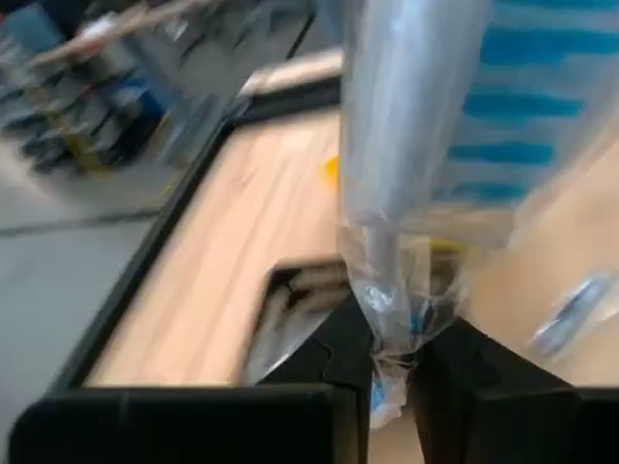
Camera distance of the surface at column 139, row 347? I need it in m. Leave out the unit.
0.428
What is the distance between the camera and the surface at column 289, row 29? I need it in m. Leave out the unit.
3.273
Please determine how far apart the surface at column 289, row 29 and the surface at column 106, row 371 are. I need it in m. Leave out the unit.
3.325
the depth at the surface at column 208, row 40? I need it in m. Leave out the unit.
3.891
